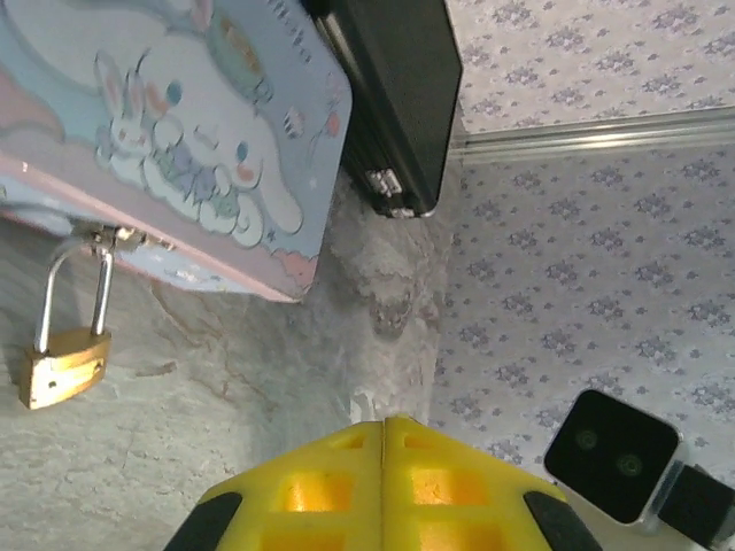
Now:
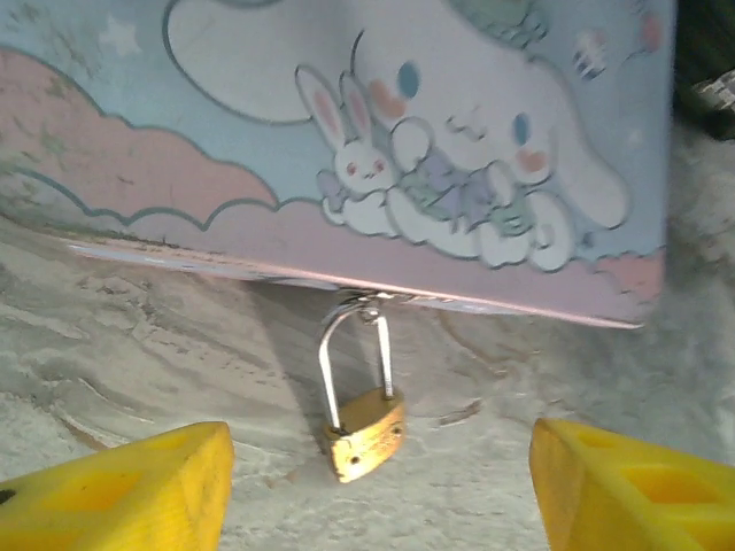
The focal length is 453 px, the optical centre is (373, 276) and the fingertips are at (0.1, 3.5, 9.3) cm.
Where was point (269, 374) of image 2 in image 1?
out of view
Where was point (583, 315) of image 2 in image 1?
[260, 281]
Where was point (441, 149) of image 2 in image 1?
[187, 144]
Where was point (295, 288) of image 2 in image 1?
[31, 231]
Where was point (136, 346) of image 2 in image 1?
out of view
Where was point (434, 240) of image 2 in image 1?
[171, 199]
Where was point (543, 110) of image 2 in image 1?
[259, 146]
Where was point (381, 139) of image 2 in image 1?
[147, 123]
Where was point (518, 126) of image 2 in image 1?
[240, 149]
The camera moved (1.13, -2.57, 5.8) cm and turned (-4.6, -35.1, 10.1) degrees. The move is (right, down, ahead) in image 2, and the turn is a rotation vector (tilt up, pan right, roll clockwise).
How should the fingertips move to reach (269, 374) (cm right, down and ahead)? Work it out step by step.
Match in image 1: out of view, so can't triangulate
Estimated depth ≈ 15.5 cm
Right of the camera = (x - centre x) × depth / focal length = (269 - 373) × 15.5 / 453 = -3.6 cm
Down from the camera = (y - centre y) × depth / focal length = (374 - 276) × 15.5 / 453 = 3.4 cm
From the fingertips = (right, down, depth) - fingertips = (-3.6, 3.4, 15.5) - (0.1, 3.5, 9.3) = (-3.7, -0.1, 6.2) cm
Would the fingertips close on that exact spot? no
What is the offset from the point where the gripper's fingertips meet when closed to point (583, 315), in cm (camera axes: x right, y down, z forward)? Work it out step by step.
Match in image 1: (260, 281)
Lens distortion: small
Without the rotation = (260, 281) rotated by (4.6, 35.1, -10.1) degrees = (546, 238)
Disparity in y = 238 - 315 = -77 px
Pixels from centre = 238 - 276 = -38 px
Depth = (focal length × move down - pixels from centre × move ahead) / disparity = (453 × (-2.57) - (-38) × 5.8) / (-77) = (-1164.21 - (-220.4)) / (-77) = -943.81 / (-77) = 12.3 cm
Right of the camera = (x - centre x) × depth / focal length = (583 - 373) × 12.3 / 453 = 5.7 cm
Down from the camera = (y - centre y) × depth / focal length = (315 - 276) × 12.3 / 453 = 1.1 cm
From the fingertips = (right, down, depth) - fingertips = (5.7, 1.1, 12.3) - (0.1, 3.5, 9.3) = (5.6, -2.4, 3.0) cm
Would the fingertips close on that exact spot? no
